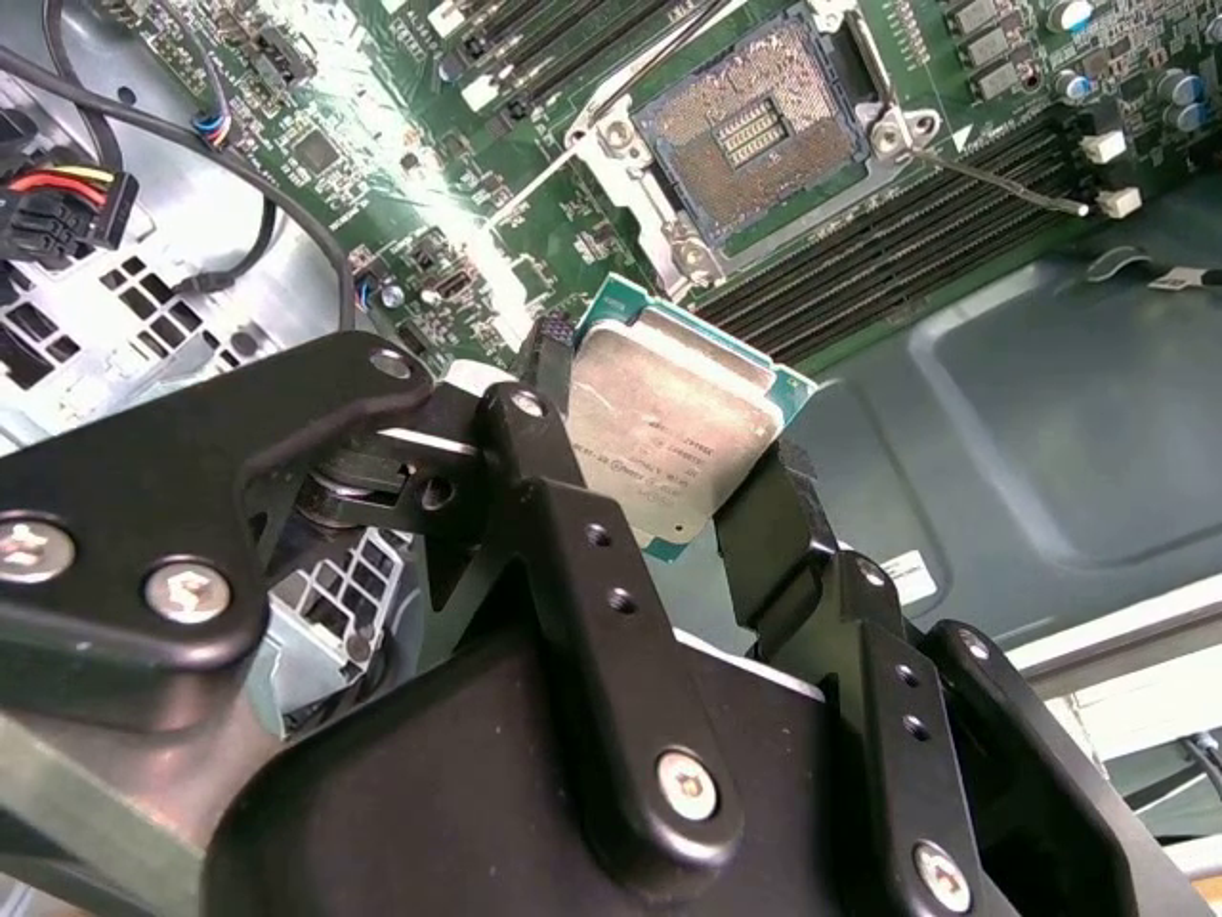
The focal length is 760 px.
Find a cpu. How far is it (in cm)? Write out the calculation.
Pixel: (669, 426)
Edge pixels: (575, 347), (743, 476)
Apparent size = sqrt((743 - 575)**2 + (476 - 347)**2) = 212 px
Physical size ~ 4.3 cm
Distance = focal length * physical size / apparent size = 760 * 4.3 / 212 = 15.4 cm
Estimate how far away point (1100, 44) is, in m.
0.225
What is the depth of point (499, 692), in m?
0.073
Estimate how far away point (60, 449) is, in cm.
7.1
